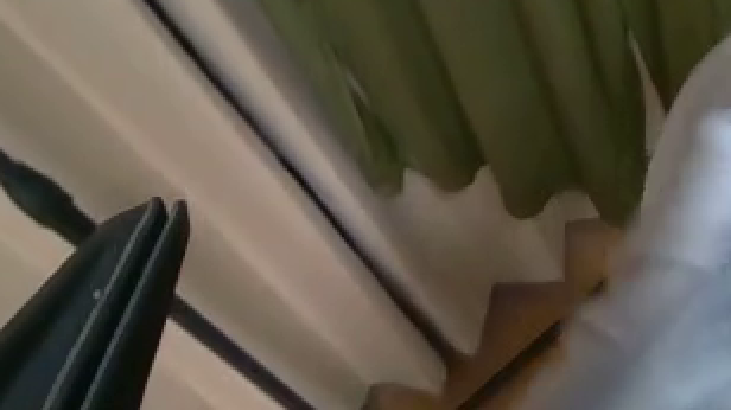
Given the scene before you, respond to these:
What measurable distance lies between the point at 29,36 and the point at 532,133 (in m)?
0.512

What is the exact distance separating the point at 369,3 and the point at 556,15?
0.176m

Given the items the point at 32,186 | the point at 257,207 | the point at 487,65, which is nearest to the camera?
the point at 32,186

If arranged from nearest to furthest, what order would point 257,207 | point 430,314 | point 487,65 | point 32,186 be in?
point 32,186
point 487,65
point 257,207
point 430,314

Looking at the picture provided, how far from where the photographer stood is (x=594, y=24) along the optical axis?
2.180 ft

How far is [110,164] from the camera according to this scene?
0.879 metres

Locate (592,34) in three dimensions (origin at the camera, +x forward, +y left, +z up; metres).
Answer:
(0.677, -0.197, 0.149)

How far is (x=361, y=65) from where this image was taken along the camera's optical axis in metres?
0.826

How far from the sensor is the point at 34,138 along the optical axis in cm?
80.0

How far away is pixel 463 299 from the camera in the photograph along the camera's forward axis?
123.9cm

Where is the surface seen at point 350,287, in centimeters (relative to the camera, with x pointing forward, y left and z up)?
(105.8, 2.1, -11.4)

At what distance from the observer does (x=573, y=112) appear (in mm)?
761

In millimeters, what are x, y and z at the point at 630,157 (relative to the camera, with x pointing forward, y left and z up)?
(808, -278, 50)

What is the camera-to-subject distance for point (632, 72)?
2.295 ft

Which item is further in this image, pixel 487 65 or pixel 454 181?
pixel 454 181

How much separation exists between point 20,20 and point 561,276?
89.0 cm

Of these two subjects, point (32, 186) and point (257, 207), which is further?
point (257, 207)

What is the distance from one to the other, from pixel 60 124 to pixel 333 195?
320mm

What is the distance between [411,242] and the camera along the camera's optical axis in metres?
1.098

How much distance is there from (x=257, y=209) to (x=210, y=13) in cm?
26.8

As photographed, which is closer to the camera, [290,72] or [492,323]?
[290,72]

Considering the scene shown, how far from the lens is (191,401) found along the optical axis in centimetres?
112.6

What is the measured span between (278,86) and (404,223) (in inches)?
12.36
